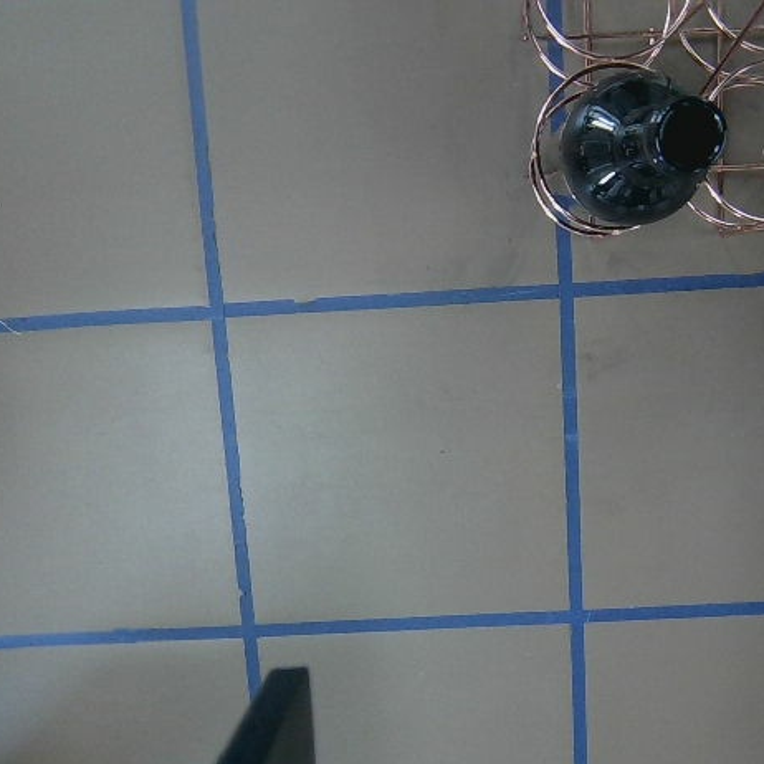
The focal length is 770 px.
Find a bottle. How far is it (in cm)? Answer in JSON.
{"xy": [620, 174], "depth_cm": 35.0}
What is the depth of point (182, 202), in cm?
52.9
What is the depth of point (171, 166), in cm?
52.5
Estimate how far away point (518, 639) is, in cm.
57.2
